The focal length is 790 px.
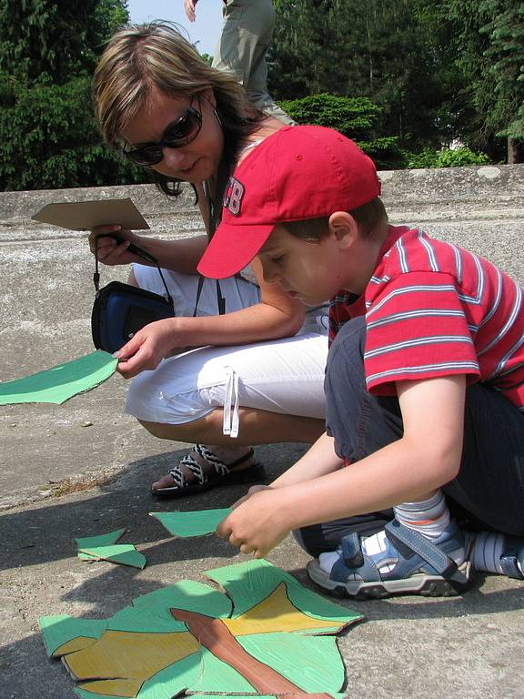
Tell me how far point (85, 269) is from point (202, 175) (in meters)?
2.03

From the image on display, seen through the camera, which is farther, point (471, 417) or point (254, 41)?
point (254, 41)

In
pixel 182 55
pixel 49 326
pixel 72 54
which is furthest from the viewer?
pixel 72 54

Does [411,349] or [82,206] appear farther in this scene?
[82,206]

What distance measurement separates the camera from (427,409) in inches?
51.2

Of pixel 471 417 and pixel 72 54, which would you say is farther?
pixel 72 54

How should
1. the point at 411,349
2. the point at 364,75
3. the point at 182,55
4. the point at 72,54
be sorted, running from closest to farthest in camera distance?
the point at 411,349
the point at 182,55
the point at 72,54
the point at 364,75

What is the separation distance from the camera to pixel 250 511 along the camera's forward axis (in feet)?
4.58

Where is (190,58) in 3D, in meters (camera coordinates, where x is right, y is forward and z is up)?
(-0.19, 2.14, 0.79)

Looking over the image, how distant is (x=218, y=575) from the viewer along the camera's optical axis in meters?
1.68

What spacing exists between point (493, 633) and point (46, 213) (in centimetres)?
153

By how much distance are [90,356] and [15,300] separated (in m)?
2.14

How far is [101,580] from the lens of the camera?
173cm

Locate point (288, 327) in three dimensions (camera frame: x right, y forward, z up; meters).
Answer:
(0.07, 2.17, 0.06)

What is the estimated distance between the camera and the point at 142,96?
80.0 inches

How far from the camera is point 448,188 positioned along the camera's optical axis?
394 cm

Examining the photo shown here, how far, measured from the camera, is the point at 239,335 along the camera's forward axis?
2135 mm

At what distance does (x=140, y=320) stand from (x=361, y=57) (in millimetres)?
20262

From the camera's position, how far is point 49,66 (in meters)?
16.5

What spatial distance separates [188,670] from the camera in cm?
133

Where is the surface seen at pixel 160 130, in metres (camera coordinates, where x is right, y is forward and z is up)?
(-0.27, 2.07, 0.57)

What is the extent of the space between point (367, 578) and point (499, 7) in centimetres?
1419

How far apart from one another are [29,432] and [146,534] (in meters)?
1.17
